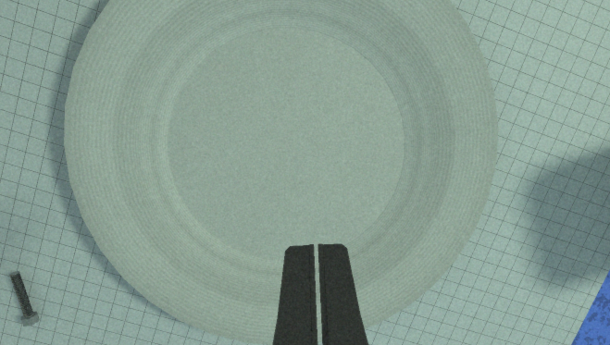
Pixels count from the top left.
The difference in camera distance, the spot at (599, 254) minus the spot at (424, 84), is 37 millimetres.
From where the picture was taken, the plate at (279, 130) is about 247 millimetres away.
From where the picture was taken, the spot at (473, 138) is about 241 millimetres away.
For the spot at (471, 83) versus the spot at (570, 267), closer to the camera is the spot at (471, 83).
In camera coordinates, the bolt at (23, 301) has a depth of 263 millimetres.
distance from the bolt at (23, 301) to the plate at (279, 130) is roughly 168 millimetres
